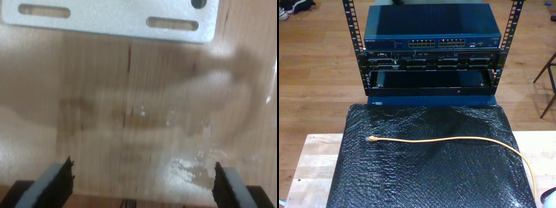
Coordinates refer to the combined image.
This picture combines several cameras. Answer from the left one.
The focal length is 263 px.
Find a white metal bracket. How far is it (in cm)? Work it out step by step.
Location: (108, 19)
Edges: (4, 21), (215, 21)
Size in the image = 215 - 4 = 211 px
Actual size ≈ 12.6 cm
Depth = focal length · actual size / size in the image = 263 · 12.6 / 211 = 15.7 cm
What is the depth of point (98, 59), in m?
0.165
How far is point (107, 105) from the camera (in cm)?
17.1
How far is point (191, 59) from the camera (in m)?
0.166
